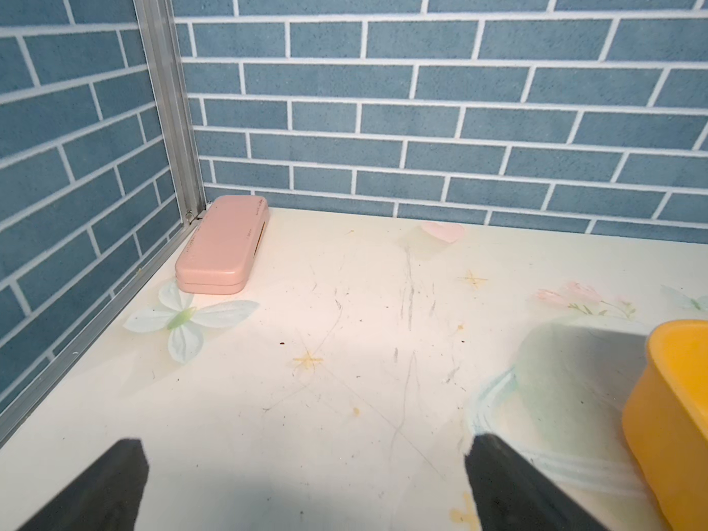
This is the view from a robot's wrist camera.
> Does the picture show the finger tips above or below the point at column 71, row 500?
above
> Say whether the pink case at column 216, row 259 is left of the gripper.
yes
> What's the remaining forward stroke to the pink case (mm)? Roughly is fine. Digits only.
232
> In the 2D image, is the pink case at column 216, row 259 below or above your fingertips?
above
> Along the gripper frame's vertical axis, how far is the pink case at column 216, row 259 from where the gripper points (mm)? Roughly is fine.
down: 81
